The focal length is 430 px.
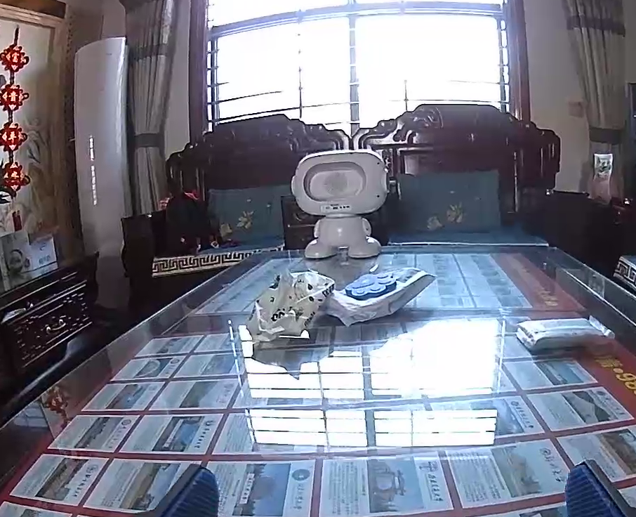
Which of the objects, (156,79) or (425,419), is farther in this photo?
(156,79)

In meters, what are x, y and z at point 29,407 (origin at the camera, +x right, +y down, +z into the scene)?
(-0.404, 0.171, 0.468)

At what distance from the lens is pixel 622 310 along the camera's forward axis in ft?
2.00

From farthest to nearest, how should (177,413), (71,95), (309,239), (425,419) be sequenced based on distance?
(71,95) > (309,239) > (177,413) > (425,419)

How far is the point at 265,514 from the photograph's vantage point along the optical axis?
0.27 meters

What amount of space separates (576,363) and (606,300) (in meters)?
0.32

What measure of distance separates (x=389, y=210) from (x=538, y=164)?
84.0cm

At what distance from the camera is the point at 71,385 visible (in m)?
0.53

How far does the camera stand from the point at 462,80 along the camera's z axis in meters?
2.29

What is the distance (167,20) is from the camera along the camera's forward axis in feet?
7.62

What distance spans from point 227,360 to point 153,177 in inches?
87.78

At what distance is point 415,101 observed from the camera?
2.37 metres

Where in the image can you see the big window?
[357, 38]

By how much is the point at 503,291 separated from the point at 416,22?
7.005ft

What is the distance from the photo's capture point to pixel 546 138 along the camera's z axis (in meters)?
2.02

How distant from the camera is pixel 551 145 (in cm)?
202.0

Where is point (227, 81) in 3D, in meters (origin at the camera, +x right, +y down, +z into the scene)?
(-0.598, -1.133, 2.558)

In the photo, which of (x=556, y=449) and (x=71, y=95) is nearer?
(x=556, y=449)
